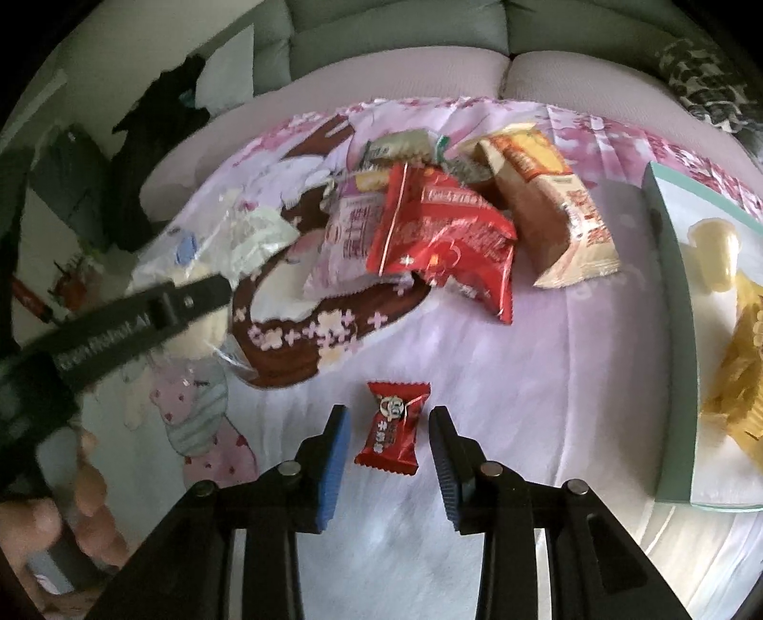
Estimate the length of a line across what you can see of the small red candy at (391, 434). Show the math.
Real size ≈ 4.0 cm
Endpoints: (385, 471), (400, 382)
Apparent size = √((400 − 385)² + (471 − 382)²) = 90 px
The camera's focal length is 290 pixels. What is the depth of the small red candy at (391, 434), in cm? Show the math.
Depth = focal length × real size / apparent size = 290 × 4.0 / 90 = 12.9 cm
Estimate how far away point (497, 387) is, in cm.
12.7
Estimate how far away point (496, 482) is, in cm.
6.9
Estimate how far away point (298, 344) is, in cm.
16.8
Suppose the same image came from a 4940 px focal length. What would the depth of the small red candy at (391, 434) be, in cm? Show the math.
Depth = focal length × real size / apparent size = 4940 × 4.0 / 90 = 219.6 cm
